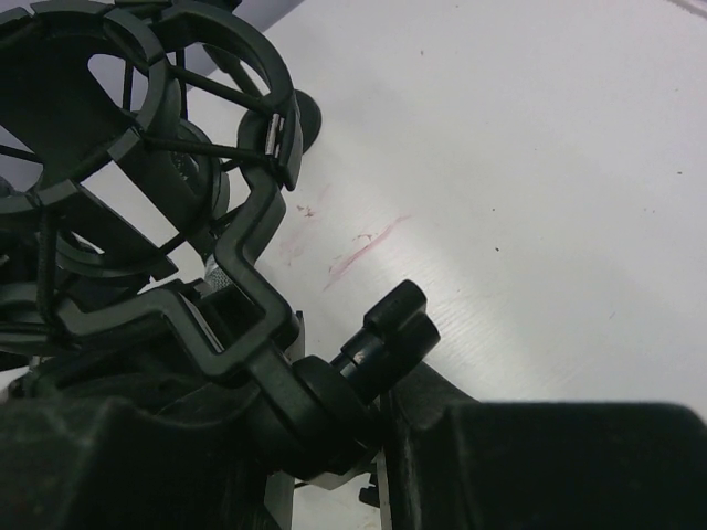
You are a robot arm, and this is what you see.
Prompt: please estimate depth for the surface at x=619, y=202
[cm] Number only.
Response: 37.5

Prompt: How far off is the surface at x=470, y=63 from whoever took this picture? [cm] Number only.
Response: 48.4

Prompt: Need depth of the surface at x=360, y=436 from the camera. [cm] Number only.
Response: 8.4

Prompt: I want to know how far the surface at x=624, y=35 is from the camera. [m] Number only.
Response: 0.434

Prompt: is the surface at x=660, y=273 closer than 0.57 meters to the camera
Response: Yes.

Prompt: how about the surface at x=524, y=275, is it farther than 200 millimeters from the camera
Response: Yes.

